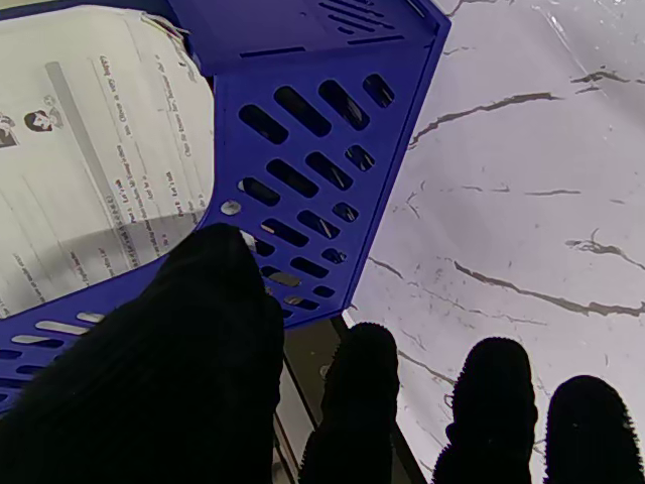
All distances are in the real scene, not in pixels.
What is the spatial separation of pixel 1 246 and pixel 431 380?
0.29 metres

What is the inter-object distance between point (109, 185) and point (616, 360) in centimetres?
28.3

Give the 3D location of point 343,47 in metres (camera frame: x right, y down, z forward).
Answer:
(0.010, -0.090, 0.270)

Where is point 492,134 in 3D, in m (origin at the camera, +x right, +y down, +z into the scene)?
(0.082, -0.051, 0.272)

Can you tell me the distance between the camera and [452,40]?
286 mm

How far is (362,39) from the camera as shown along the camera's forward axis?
0.28m

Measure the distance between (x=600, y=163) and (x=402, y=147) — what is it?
0.449ft

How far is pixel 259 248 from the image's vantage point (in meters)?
0.36

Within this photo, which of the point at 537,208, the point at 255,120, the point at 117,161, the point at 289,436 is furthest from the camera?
the point at 289,436

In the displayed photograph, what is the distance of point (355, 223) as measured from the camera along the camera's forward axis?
1.253 feet

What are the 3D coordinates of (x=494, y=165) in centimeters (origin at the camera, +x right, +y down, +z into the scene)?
(8.5, -3.7, 27.6)

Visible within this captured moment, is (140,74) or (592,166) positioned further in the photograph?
(140,74)

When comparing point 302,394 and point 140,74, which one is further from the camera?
point 302,394

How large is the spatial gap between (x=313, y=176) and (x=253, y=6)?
96 millimetres

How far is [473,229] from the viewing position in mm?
301

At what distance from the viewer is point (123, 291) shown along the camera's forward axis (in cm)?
33.9

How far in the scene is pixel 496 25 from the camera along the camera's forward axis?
0.26m

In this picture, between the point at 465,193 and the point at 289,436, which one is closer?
the point at 465,193

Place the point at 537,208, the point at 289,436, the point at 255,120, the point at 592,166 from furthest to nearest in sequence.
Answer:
the point at 289,436 > the point at 255,120 > the point at 537,208 > the point at 592,166

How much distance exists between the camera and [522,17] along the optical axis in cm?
24.1

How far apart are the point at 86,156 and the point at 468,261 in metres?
0.22

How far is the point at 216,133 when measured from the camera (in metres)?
0.28
